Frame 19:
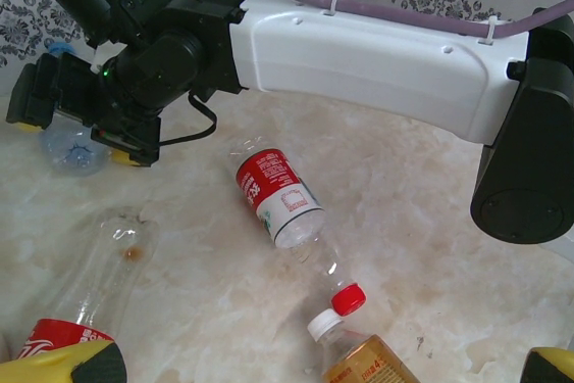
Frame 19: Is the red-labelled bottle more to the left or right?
Left
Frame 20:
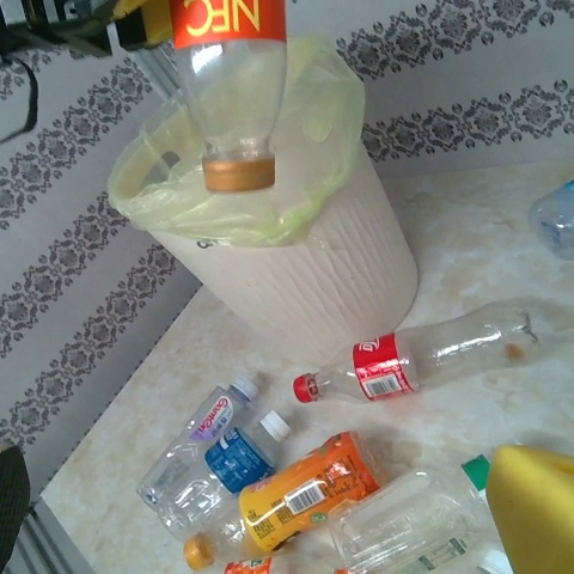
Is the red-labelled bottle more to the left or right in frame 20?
Right
